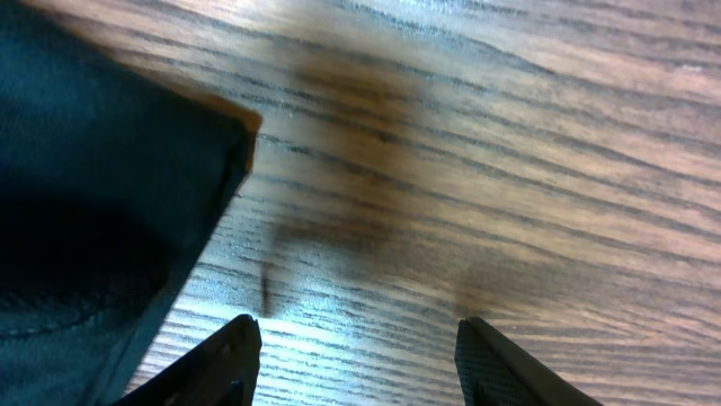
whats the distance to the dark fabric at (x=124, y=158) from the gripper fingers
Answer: 7 cm
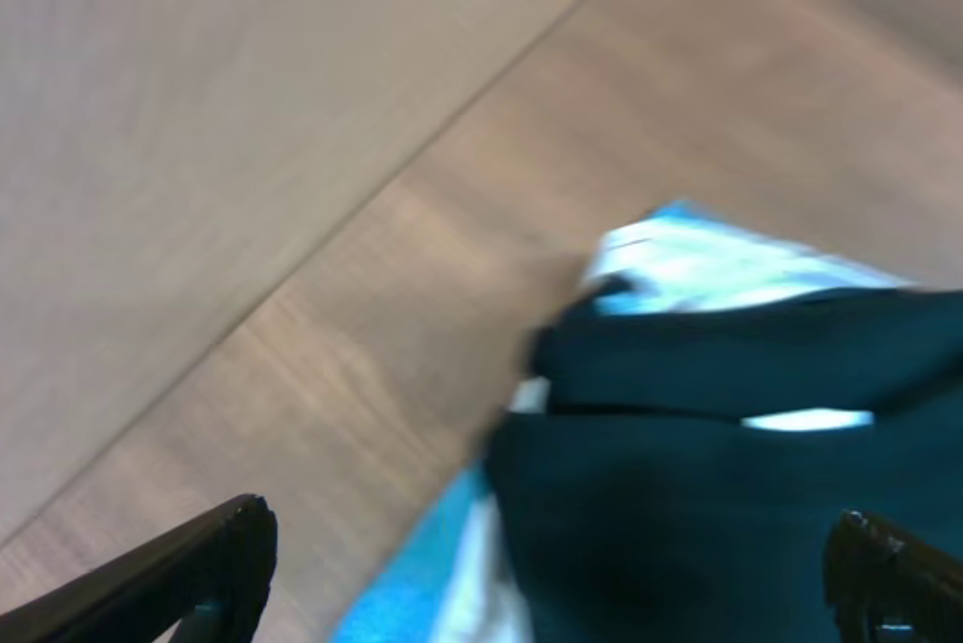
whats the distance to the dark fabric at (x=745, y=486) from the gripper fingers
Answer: 10 cm
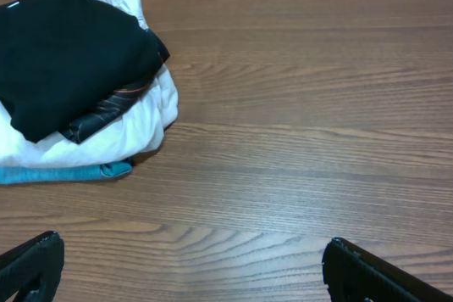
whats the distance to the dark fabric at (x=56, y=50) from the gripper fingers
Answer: 35 cm
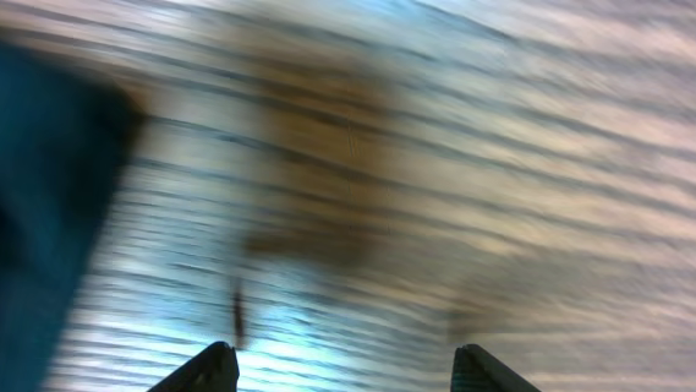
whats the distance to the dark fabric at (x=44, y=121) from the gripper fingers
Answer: 9 cm
